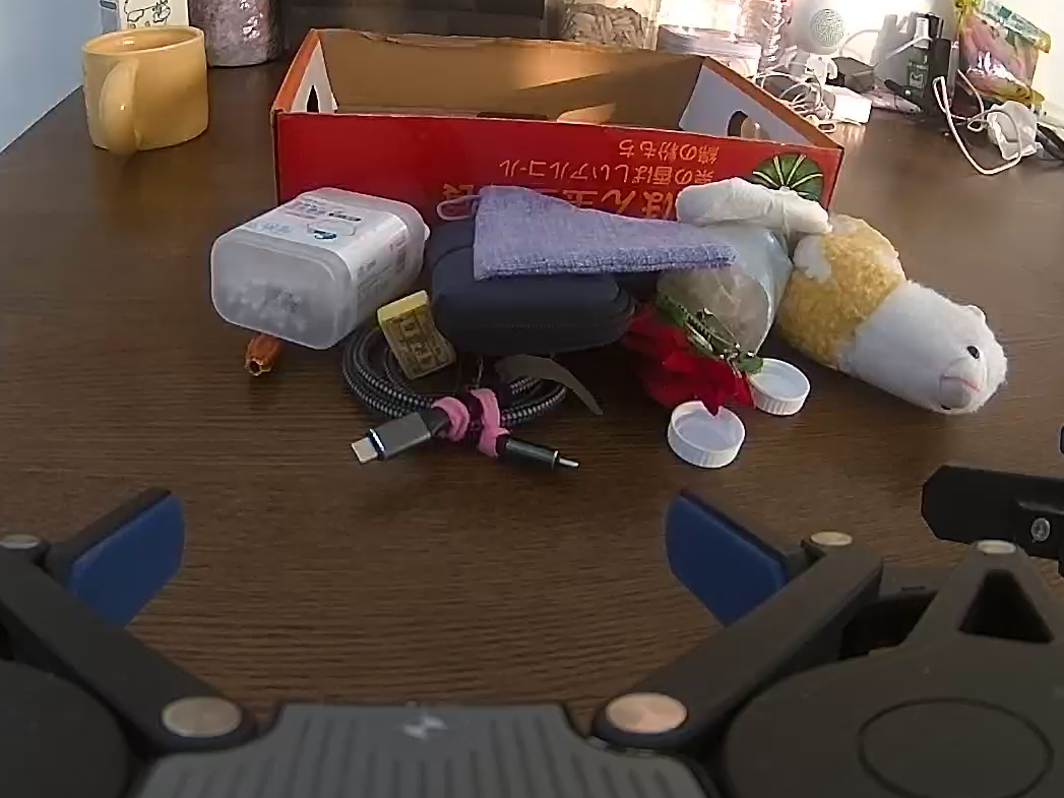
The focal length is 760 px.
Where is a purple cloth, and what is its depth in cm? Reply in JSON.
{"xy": [579, 246], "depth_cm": 28.3}
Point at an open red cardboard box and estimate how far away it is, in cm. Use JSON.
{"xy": [534, 155], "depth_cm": 39.2}
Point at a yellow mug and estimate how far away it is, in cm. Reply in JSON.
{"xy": [147, 88], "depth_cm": 49.8}
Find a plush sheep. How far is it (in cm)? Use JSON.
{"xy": [889, 307], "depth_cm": 29.2}
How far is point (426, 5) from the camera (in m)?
0.717
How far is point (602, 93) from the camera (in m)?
0.603
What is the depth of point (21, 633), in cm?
7.1
